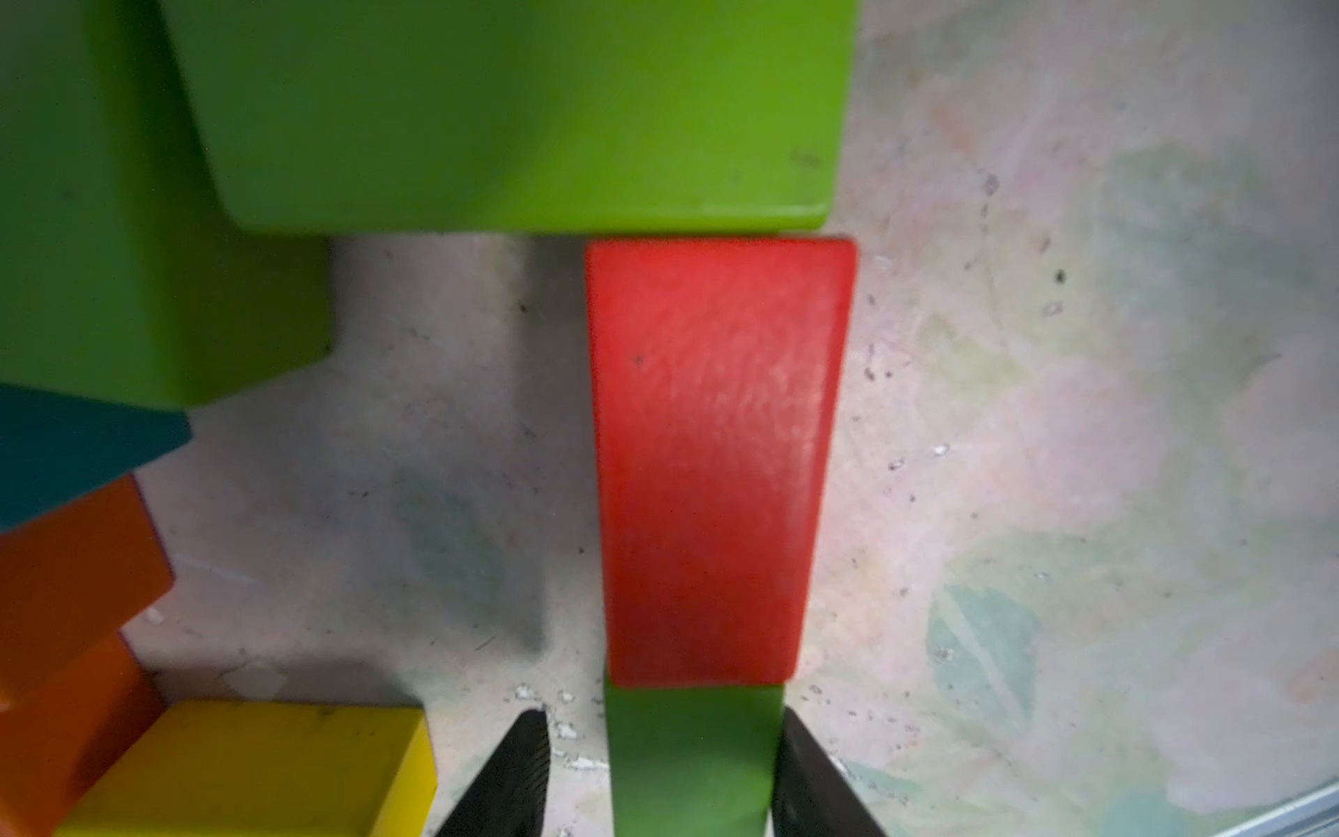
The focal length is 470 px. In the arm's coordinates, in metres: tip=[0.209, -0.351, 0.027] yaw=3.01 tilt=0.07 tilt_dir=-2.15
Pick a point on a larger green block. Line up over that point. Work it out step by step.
Larger green block: at (155, 309)
Spot straight below the gripper: (658, 652)
Gap right in the image ~ -0.051 m
Gap up in the image ~ 0.077 m
Image right, in the arm's axes = (cos(yaw), sin(yaw)) = (cos(3.01), sin(3.01)) = (-0.991, 0.131)
Image up, in the arm's axes = (-sin(yaw), cos(yaw)) = (-0.131, -0.991)
Move = gap right * image right + gap up * image up = -0.051 * (-0.991, 0.131) + 0.077 * (-0.131, -0.991) = (0.040, -0.083) m
New position = tip + move = (0.209, -0.351) + (0.040, -0.083) = (0.249, -0.434) m
Length of the move = sqrt(0.040**2 + (-0.083)**2) = 0.092 m
Lined up before the move (within 0.02 m)? 0.092 >= 0.02, so no
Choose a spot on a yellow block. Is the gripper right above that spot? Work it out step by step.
Yellow block: at (234, 768)
Spot straight below the gripper: (658, 652)
Gap right in the image ~ -0.091 m
Gap up in the image ~ -0.015 m
Image right, in the arm's axes = (cos(yaw), sin(yaw)) = (cos(3.01), sin(3.01)) = (-0.991, 0.131)
Image up, in the arm's axes = (-sin(yaw), cos(yaw)) = (-0.131, -0.991)
Move = gap right * image right + gap up * image up = -0.091 * (-0.991, 0.131) + (-0.015) * (-0.131, -0.991) = (0.092, 0.003) m
New position = tip + move = (0.209, -0.351) + (0.092, 0.003) = (0.301, -0.348) m
Length of the move = sqrt(0.092**2 + 0.003**2) = 0.092 m
Lined up (within 0.02 m)? 0.092 >= 0.02, so no
